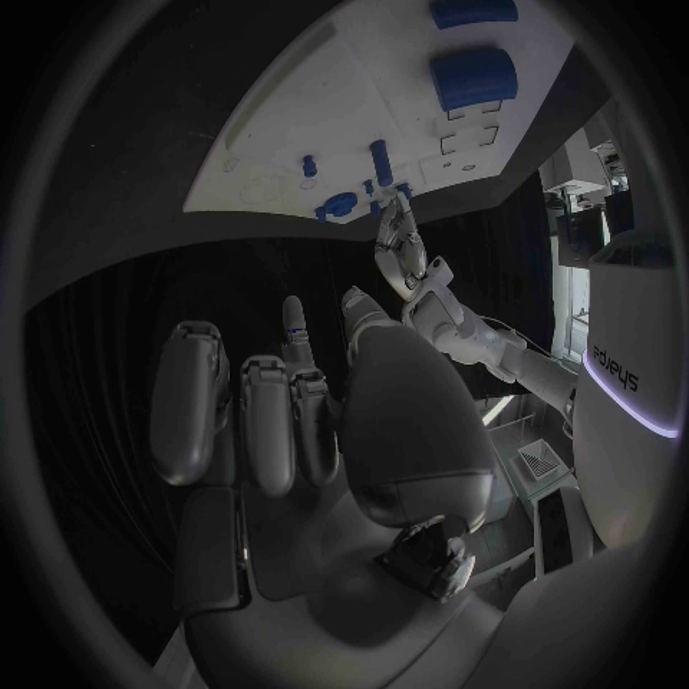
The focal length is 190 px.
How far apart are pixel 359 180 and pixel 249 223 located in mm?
198

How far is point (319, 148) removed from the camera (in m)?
0.147

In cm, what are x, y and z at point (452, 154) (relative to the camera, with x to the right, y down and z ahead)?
(15.5, -20.8, 19.0)

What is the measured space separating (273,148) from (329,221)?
13.02 inches

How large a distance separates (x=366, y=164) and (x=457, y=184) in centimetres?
27.5

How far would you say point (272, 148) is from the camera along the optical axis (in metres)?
0.126

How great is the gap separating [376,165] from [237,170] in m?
0.142

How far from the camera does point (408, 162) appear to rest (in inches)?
8.81

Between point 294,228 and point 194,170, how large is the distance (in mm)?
300

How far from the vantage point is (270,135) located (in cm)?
11.1

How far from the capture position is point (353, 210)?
39.2 cm

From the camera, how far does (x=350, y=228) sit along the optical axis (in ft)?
1.822

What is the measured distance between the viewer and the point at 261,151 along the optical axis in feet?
0.409

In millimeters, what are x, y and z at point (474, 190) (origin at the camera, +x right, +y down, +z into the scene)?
(332, -302, 351)

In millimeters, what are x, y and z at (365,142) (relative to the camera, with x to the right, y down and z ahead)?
(25, -160, 152)

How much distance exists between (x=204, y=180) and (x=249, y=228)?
0.607 ft

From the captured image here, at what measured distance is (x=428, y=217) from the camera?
592 mm

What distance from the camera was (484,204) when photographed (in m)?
0.474
